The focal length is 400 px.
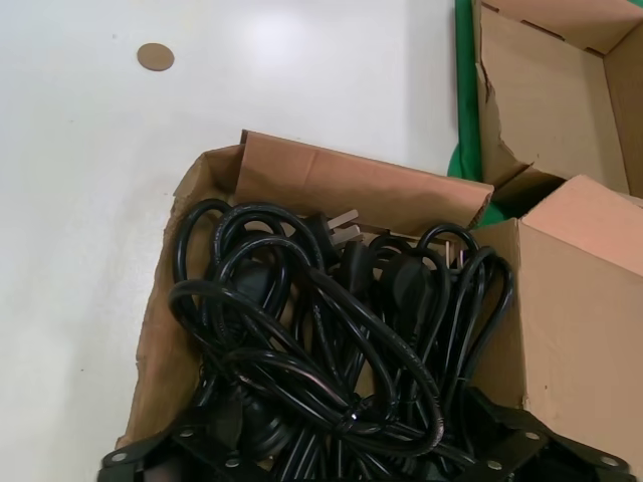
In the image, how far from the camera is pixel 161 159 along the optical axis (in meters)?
0.274

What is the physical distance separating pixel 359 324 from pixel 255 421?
0.237 ft

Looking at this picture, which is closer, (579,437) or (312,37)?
(579,437)

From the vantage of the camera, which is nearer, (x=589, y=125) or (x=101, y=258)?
(x=101, y=258)

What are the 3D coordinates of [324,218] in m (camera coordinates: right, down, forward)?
(0.000, -0.016, 0.260)

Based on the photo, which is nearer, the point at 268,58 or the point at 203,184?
the point at 203,184

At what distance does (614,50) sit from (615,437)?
40.7cm

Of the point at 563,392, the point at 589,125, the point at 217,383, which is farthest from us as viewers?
the point at 589,125

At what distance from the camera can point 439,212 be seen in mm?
286

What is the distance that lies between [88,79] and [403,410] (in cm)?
30.4

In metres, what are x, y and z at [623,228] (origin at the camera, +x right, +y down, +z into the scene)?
(0.244, -0.012, 0.317)

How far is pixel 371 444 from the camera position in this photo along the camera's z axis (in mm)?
183

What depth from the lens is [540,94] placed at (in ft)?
1.304

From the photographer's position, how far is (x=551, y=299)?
282 mm

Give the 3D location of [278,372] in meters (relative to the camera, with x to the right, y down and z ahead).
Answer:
(-0.022, 0.063, 0.192)

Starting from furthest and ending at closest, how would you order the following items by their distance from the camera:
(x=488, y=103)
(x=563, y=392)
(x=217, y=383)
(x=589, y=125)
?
(x=589, y=125)
(x=488, y=103)
(x=563, y=392)
(x=217, y=383)

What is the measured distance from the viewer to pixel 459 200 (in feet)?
0.919

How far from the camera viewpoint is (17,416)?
207 millimetres

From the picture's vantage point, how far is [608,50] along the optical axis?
1.440ft

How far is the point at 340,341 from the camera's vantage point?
21.8 cm

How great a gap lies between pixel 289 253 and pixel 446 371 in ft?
0.404

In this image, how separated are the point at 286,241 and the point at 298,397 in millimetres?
82

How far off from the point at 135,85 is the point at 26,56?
0.239 ft
